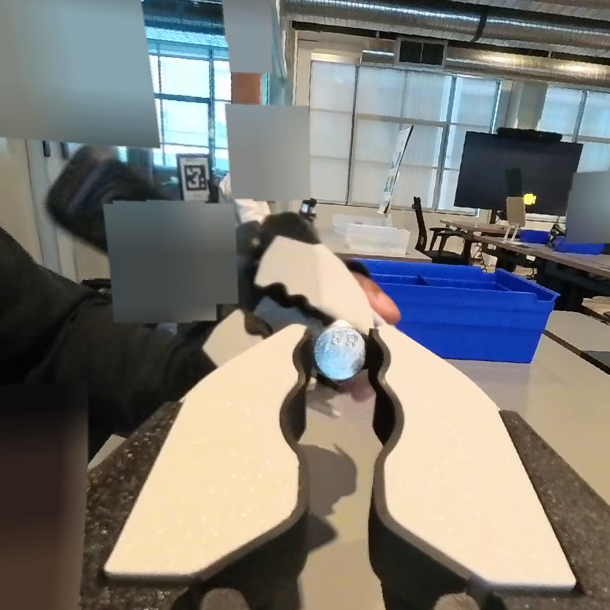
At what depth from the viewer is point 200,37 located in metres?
4.958

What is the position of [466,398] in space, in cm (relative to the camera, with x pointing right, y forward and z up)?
(3.4, 9.1, -2.0)

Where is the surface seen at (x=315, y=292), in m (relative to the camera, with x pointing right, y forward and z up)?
(0.005, 0.182, 0.003)

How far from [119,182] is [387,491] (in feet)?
0.640

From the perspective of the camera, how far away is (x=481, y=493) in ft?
0.224

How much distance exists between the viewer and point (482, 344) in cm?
60.0

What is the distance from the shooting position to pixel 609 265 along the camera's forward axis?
2.607 metres

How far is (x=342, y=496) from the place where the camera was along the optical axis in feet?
1.022

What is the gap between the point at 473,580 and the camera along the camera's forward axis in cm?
5.6

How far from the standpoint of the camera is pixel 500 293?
572 mm

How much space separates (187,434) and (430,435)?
46mm

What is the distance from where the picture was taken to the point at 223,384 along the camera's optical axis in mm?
98

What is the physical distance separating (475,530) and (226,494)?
1.54 inches

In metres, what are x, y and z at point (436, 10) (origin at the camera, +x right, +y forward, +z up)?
(1.341, 4.819, 2.883)

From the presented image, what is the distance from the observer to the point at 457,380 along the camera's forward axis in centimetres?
9.8
